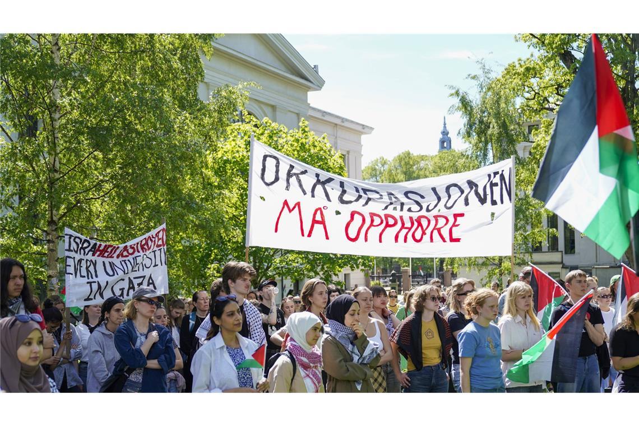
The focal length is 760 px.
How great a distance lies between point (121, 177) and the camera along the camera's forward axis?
13984 millimetres

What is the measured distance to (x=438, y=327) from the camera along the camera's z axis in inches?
309

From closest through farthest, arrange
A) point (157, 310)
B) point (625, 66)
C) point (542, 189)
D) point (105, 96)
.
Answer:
point (542, 189)
point (157, 310)
point (105, 96)
point (625, 66)

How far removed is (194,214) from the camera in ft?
49.1

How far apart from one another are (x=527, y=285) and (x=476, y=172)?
2439mm

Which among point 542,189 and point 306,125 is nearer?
point 542,189

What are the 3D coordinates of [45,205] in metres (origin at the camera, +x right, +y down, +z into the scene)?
(-4.77, -0.13, 13.17)

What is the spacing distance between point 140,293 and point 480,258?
3057 cm

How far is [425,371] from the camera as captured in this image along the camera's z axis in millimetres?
7680

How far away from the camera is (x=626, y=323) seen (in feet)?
22.8

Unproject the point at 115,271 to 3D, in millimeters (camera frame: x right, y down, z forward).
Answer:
(-2657, 764, 9867)

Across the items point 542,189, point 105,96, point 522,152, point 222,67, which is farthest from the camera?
point 522,152

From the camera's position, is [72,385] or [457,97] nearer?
[72,385]

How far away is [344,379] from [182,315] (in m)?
3.75

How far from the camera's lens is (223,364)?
19.1ft

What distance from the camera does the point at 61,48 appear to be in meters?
14.2

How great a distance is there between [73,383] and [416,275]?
54.4 m

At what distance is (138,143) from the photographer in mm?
13625

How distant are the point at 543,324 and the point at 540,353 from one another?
230 centimetres

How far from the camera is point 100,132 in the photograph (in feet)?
43.8

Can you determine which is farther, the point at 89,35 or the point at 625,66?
the point at 625,66

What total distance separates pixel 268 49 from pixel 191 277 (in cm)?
2762

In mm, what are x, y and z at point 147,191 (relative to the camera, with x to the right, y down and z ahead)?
(-3193, -391, 14062)
